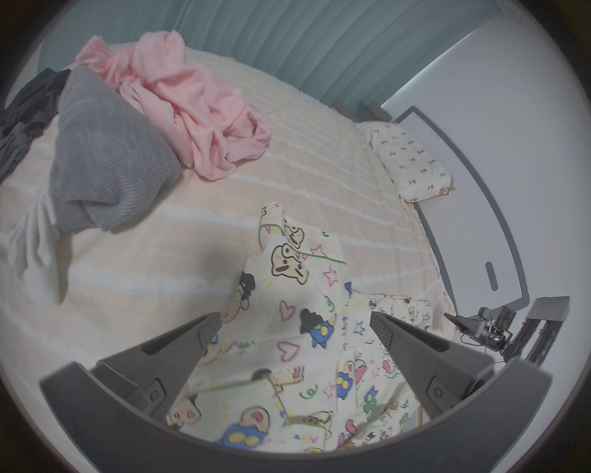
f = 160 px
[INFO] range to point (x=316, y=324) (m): 0.176
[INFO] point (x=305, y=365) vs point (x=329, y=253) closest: point (x=305, y=365)
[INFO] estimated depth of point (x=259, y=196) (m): 0.219
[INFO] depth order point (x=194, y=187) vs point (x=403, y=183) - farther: point (x=403, y=183)
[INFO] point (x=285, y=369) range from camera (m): 0.138
